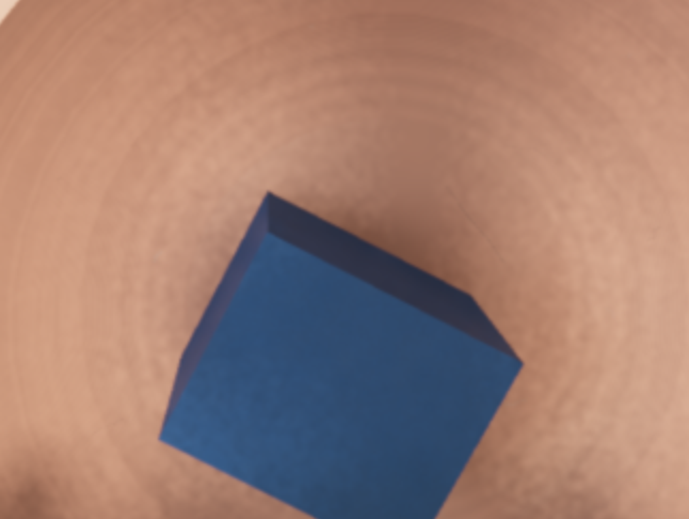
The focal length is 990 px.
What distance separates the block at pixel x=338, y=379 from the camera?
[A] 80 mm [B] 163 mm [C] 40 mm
B
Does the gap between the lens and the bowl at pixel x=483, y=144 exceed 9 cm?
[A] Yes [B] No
A
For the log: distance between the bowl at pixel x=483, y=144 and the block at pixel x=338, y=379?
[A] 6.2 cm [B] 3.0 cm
A
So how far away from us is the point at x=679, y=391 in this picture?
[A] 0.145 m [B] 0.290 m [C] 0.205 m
C
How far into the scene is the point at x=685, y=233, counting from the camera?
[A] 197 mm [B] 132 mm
A
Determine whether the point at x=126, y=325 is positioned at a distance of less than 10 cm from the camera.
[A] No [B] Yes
A
